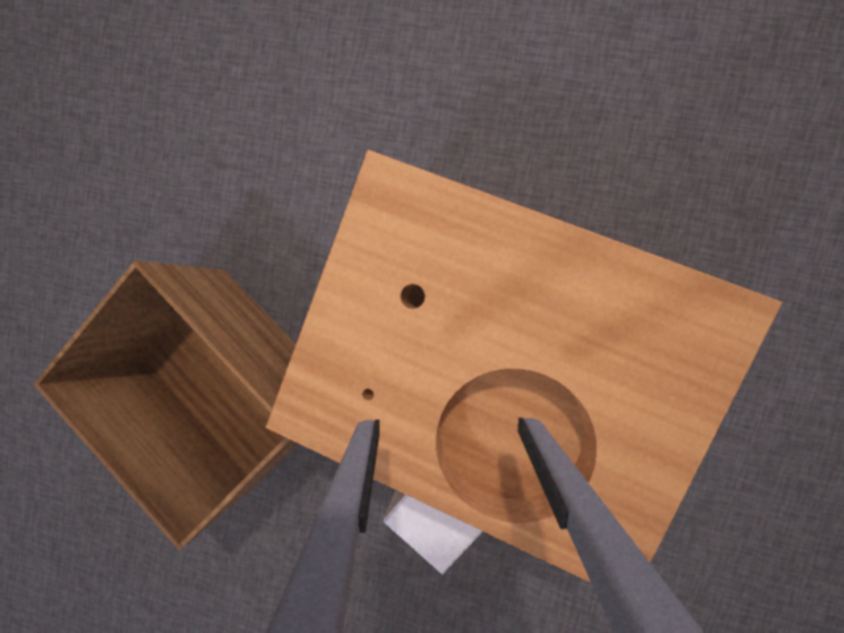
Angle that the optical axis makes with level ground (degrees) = 81
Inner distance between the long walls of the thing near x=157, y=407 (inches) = 2.9
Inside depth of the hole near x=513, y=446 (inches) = 0.6
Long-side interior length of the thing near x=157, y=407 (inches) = 3.7
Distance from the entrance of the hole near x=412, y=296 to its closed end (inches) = 0.7
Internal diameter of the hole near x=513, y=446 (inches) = 2.0
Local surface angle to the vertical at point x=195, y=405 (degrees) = 88
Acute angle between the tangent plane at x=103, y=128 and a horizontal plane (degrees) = 0
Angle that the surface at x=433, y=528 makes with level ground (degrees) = 0
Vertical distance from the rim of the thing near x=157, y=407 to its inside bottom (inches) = 2.1
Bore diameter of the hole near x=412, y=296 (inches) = 0.3
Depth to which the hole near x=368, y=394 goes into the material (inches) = 0.2
